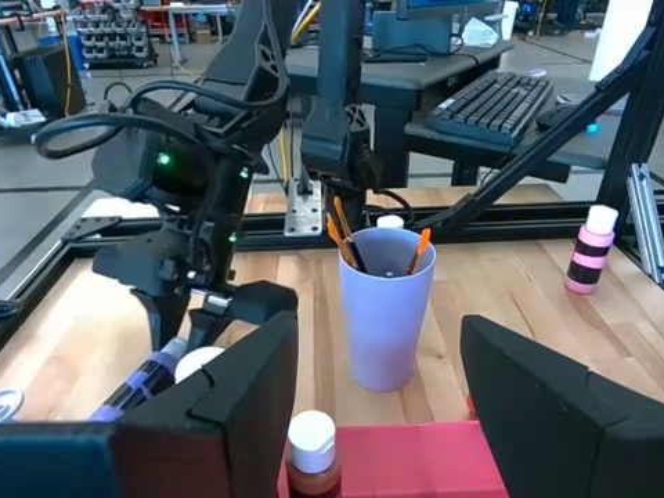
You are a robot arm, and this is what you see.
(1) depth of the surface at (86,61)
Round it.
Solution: Approx. 185 inches.
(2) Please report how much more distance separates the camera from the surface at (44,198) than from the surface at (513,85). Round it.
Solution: Approx. 70 inches.
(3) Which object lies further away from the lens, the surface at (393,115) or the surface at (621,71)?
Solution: The surface at (393,115).
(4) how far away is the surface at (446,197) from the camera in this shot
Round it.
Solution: Approx. 28 inches.
